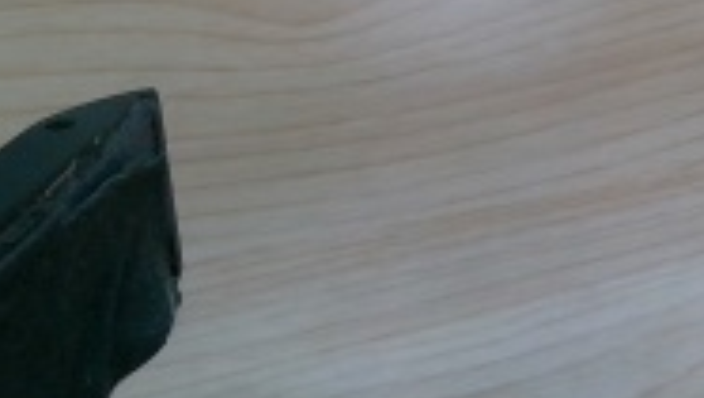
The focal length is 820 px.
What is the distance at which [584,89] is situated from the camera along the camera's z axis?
6.09 inches

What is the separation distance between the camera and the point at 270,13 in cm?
16.6

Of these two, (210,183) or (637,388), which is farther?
(210,183)

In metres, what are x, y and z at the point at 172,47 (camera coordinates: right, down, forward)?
(-0.033, -0.029, 0.161)

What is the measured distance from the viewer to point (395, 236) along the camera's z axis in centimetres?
13.9

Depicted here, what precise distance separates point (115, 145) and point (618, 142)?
0.097 metres

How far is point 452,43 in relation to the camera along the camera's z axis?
16.1 cm

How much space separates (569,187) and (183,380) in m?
0.070

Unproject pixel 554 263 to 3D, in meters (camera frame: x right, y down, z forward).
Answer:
(0.034, 0.011, 0.135)

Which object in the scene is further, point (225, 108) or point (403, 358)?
point (225, 108)

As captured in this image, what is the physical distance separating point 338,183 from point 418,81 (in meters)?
0.027

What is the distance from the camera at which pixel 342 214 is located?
0.142m

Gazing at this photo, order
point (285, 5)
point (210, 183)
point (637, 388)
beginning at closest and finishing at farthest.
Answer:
point (637, 388) < point (210, 183) < point (285, 5)

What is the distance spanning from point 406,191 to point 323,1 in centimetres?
4.8

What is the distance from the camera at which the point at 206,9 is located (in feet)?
0.545

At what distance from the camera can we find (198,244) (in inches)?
5.50

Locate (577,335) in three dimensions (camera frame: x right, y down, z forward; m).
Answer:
(0.036, 0.022, 0.129)

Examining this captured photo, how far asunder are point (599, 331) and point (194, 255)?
0.066 m

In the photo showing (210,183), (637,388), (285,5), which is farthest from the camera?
(285,5)

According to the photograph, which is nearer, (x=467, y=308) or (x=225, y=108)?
(x=467, y=308)

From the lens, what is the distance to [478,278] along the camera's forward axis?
0.135m

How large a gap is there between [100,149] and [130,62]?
84 millimetres

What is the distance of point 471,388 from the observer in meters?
0.126
